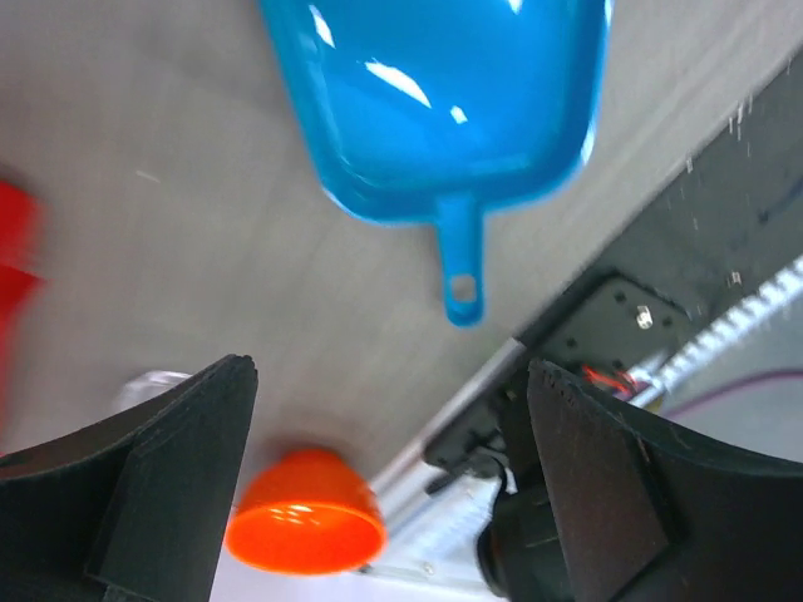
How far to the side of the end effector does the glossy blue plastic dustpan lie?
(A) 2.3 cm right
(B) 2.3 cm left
A
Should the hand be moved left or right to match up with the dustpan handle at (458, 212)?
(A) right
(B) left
A
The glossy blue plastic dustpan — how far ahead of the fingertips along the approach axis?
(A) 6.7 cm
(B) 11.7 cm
B
